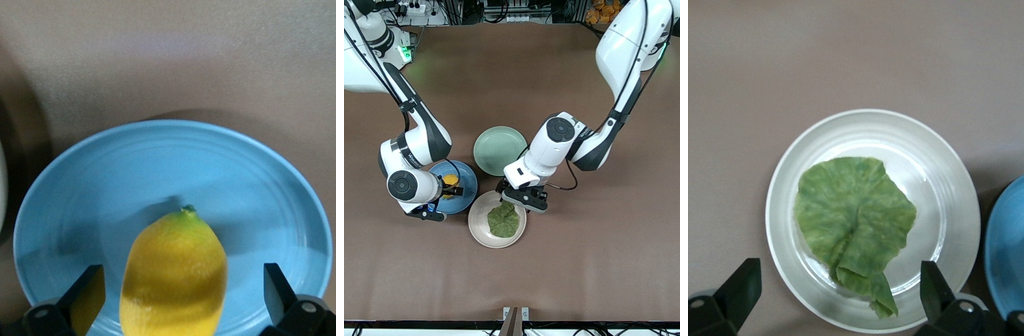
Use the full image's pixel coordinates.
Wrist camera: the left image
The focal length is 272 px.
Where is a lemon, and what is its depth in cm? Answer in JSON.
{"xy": [174, 273], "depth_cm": 13.7}
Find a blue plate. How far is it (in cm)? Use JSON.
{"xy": [243, 181], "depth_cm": 16.4}
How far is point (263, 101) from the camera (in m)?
0.158
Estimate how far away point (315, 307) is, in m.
0.103
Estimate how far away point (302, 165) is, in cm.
17.2
